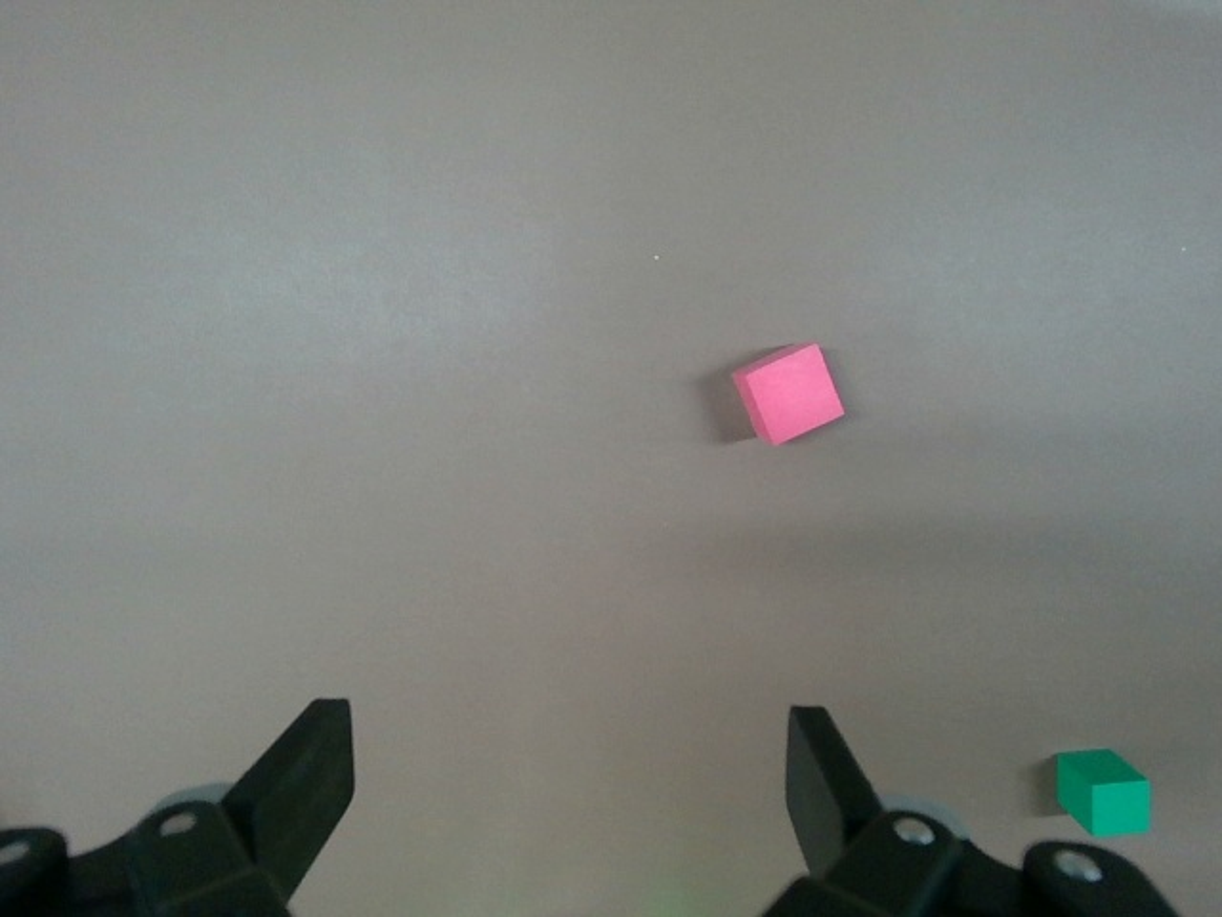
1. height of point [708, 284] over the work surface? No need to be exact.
~0cm
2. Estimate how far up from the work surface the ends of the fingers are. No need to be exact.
~47cm
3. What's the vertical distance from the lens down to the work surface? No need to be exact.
~62cm
